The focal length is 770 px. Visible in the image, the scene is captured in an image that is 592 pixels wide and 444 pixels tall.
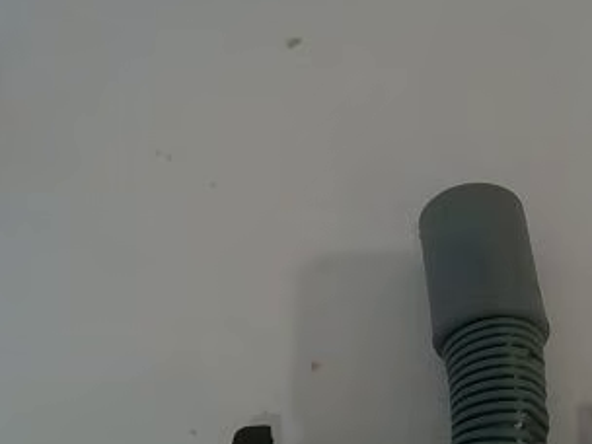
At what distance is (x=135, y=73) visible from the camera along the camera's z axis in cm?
25.6

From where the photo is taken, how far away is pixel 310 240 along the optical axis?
217 millimetres

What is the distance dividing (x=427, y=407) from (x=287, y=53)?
0.388 ft

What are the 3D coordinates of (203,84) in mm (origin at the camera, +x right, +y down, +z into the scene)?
(-28, -42, 247)

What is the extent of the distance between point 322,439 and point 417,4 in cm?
13.5

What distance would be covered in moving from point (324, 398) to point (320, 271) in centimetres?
3.5

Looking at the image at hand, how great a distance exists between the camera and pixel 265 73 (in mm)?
243

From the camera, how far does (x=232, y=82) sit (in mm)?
245

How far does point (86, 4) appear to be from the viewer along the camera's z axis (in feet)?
0.89

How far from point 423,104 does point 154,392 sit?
4.38 inches

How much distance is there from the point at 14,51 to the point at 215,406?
14.3 cm

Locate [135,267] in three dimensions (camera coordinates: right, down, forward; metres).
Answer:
(-0.045, 0.013, 0.227)

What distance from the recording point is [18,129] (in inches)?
10.20

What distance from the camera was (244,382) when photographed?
205mm

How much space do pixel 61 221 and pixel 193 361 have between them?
6.3cm

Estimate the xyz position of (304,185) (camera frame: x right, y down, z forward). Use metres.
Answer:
(0.003, -0.010, 0.224)

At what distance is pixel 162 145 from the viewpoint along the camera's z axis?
242 millimetres

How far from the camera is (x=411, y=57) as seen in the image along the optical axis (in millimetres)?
233
